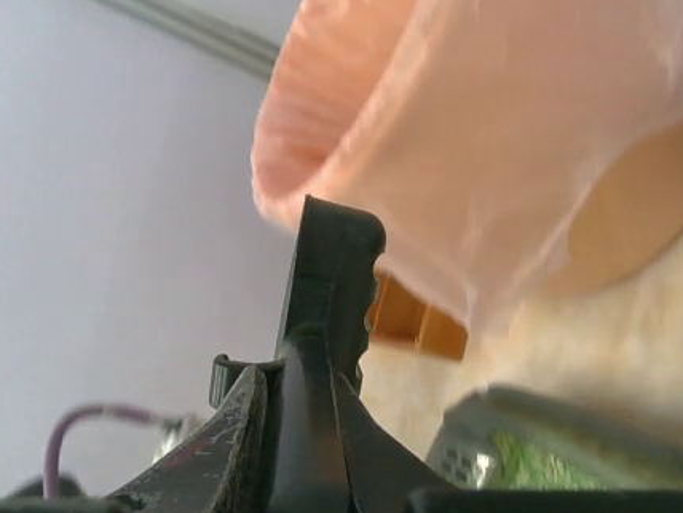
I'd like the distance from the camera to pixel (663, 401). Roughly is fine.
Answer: 39 centimetres
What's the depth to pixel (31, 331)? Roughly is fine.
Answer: 72 centimetres
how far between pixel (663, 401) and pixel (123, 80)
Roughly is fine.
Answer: 69 centimetres
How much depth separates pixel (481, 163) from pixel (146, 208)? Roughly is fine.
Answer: 46 centimetres
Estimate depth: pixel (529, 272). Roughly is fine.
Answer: 37 centimetres
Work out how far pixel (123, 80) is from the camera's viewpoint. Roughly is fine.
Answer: 78 centimetres
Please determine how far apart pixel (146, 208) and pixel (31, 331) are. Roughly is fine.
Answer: 20 centimetres
